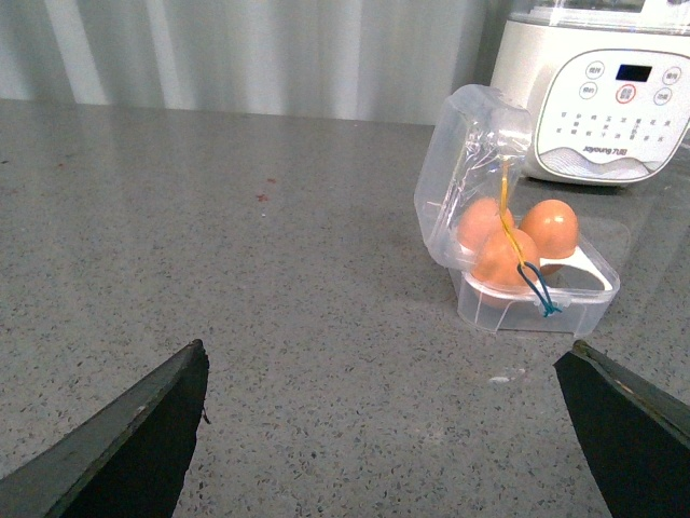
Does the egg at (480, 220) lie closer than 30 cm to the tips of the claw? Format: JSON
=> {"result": true}
